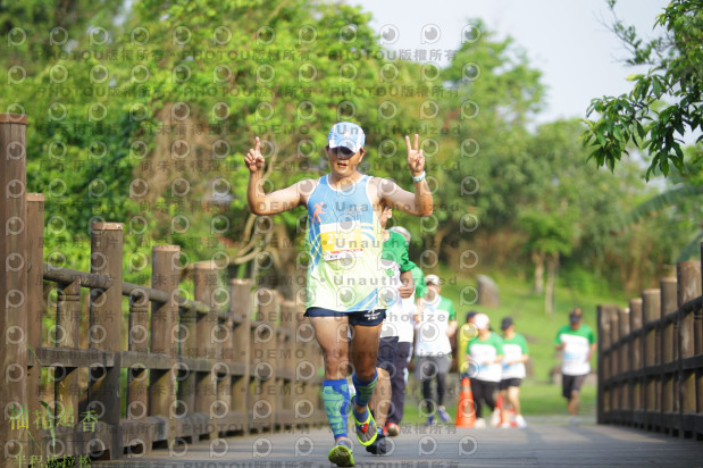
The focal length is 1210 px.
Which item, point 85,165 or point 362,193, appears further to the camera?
point 85,165

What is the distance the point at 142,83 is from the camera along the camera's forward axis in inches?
973

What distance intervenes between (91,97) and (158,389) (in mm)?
18136

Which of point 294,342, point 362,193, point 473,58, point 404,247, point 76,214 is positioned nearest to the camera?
point 362,193

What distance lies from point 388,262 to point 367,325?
2.11 m

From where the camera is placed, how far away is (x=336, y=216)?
7.45 meters

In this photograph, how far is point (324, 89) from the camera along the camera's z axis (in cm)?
2613

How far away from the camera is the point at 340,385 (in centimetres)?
756

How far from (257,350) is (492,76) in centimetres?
5694

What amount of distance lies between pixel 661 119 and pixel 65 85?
2045 centimetres

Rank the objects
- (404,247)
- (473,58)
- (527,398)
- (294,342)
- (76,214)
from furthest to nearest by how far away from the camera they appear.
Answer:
(473,58), (527,398), (76,214), (294,342), (404,247)

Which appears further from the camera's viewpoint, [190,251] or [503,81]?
[503,81]

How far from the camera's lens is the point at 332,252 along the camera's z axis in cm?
739

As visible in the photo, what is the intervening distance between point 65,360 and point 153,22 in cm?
2160

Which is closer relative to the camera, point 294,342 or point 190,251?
point 294,342

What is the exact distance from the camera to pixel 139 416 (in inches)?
342

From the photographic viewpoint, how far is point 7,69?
3301cm

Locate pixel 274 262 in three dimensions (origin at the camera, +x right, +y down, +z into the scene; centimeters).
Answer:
(-207, 78, 3247)

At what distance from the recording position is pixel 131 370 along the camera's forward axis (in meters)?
8.62

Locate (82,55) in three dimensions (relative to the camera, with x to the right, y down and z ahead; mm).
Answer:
(-6306, -4190, 28341)

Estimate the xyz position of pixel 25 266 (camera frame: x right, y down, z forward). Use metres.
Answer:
(-1.66, 0.16, 6.16)

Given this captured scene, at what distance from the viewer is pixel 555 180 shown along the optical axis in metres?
64.5

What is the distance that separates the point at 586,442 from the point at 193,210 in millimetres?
15030
